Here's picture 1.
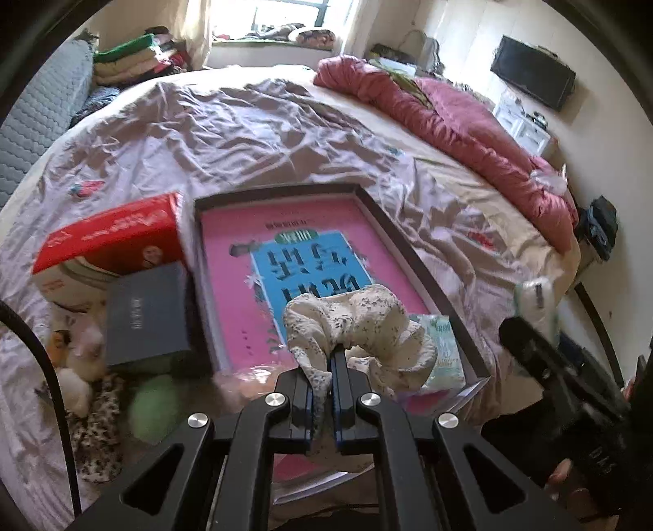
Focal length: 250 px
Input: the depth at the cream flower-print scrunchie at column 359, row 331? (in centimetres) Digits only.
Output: 12.4
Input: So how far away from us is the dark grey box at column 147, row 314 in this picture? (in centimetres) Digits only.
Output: 14.4
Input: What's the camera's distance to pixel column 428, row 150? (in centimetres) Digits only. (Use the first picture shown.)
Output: 61.9
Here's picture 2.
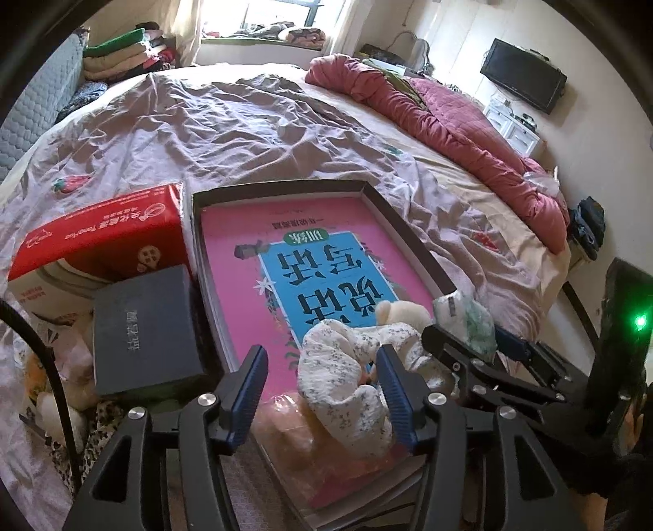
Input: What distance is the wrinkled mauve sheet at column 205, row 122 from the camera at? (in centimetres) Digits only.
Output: 39.3
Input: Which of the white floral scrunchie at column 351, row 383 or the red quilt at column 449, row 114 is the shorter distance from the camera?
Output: white floral scrunchie
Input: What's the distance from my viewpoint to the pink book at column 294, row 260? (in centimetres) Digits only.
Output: 23.7
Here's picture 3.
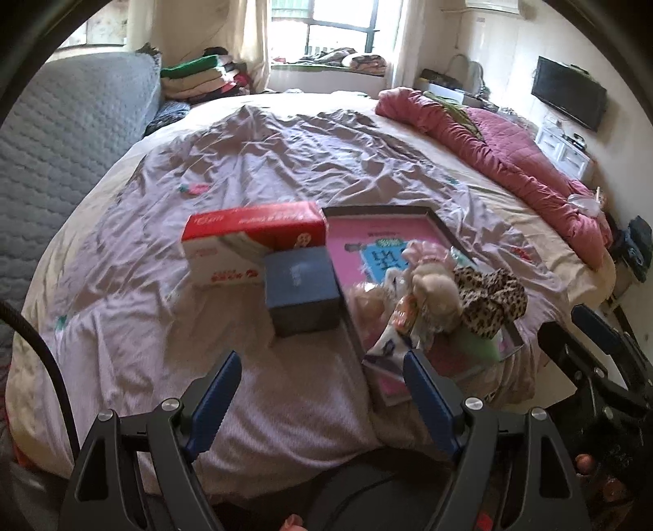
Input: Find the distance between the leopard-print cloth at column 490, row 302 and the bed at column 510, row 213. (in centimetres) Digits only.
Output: 52.6
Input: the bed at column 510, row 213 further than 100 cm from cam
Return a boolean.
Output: false
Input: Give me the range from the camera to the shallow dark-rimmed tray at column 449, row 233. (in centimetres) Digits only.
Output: 38.4
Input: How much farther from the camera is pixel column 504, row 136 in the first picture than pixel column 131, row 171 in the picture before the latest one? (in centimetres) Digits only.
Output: 37.4
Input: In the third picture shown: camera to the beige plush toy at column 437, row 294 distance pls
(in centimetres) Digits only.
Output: 20.1
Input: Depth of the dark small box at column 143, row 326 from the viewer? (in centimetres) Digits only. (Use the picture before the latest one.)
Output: 11.6
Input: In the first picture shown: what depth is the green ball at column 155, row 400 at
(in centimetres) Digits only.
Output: 13.7
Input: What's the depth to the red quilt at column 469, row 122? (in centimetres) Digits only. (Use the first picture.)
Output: 61.1
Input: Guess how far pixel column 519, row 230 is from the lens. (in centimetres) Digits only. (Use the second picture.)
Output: 48.6
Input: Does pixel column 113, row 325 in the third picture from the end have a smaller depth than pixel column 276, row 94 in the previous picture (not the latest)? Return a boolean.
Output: true
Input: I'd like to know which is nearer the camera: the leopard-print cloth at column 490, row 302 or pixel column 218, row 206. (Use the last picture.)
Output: leopard-print cloth at column 490, row 302
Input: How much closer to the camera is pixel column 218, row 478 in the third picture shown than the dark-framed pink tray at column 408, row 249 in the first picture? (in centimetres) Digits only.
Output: 10.2
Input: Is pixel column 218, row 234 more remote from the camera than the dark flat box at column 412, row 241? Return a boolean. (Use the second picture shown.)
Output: false
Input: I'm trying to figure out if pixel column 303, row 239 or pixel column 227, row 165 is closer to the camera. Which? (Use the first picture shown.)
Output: pixel column 303, row 239
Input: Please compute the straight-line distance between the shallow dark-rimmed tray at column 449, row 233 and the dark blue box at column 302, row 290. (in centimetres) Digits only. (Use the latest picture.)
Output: 28.6
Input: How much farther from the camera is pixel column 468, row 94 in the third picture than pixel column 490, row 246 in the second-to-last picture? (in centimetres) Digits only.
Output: 146.8
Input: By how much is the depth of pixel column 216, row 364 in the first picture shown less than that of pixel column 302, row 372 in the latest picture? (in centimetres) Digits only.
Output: 9.0
